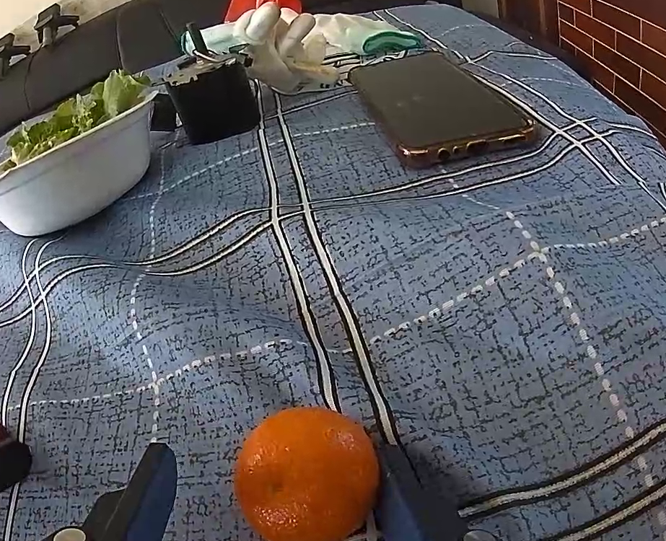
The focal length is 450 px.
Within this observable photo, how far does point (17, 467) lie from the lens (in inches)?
5.14

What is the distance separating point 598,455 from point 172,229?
0.214 metres

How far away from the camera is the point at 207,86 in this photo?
275 millimetres

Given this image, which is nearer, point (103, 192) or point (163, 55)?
point (103, 192)

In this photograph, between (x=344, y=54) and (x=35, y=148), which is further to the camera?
(x=344, y=54)

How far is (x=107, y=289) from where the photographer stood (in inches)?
7.03

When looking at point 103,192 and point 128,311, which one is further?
point 103,192

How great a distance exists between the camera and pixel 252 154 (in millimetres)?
255

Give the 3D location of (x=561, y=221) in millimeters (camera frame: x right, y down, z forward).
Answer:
(84, -20, 148)

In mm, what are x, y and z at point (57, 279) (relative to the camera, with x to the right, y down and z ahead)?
(-138, 0, 194)

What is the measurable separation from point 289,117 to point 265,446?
244mm

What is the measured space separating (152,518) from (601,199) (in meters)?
0.188

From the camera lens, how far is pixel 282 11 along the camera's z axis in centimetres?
30.5

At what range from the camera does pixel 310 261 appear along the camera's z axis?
17.8cm

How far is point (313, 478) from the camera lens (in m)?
0.095

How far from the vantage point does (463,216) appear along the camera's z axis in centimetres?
16.7

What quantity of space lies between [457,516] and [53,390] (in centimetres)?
17.3

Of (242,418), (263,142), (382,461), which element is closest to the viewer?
(382,461)

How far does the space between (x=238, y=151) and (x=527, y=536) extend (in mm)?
242

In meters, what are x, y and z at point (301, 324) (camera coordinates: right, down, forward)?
(-0.012, 0.020, 0.164)

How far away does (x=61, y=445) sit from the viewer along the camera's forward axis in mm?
142

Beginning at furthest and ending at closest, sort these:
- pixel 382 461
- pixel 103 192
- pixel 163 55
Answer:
pixel 163 55
pixel 103 192
pixel 382 461

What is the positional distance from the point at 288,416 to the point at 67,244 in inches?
7.44
